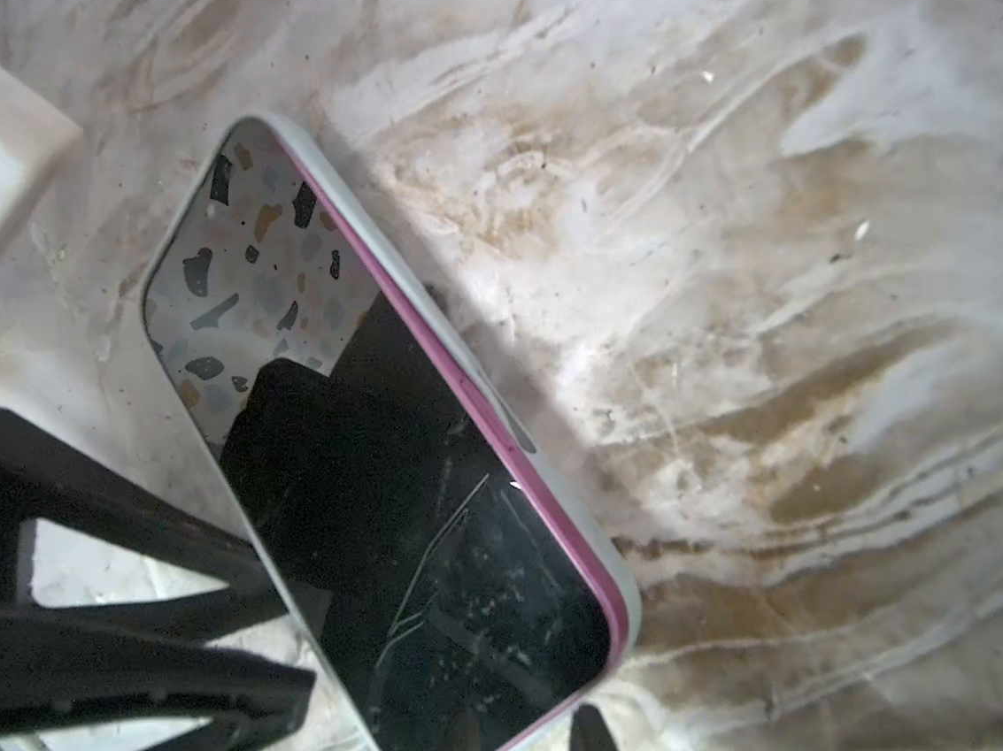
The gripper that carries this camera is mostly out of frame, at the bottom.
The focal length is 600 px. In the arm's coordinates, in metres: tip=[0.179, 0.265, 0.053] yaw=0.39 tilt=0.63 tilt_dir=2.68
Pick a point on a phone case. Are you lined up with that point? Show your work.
Phone case: pixel (365, 228)
Going straight down, the gripper lands at: (574, 674)
Gap right in the image ≈ -0.051 m
Gap up in the image ≈ 0.087 m
Image right, in the arm's axes = (cos(yaw), sin(yaw)) = (cos(0.39), sin(0.39)) = (0.925, 0.380)
Image up, in the arm's axes = (-sin(yaw), cos(yaw)) = (-0.380, 0.925)
Move = gap right × image right + gap up × image up = -0.051 × (0.925, 0.380) + 0.087 × (-0.380, 0.925) = (-0.080, 0.061) m
New position = tip + move = (0.179, 0.265) + (-0.080, 0.061) = (0.099, 0.326) m
Distance to move = √((-0.080)² + 0.061²) = 0.101 m
Lined up (within 0.02 m)? 0.101 ≥ 0.02, so no
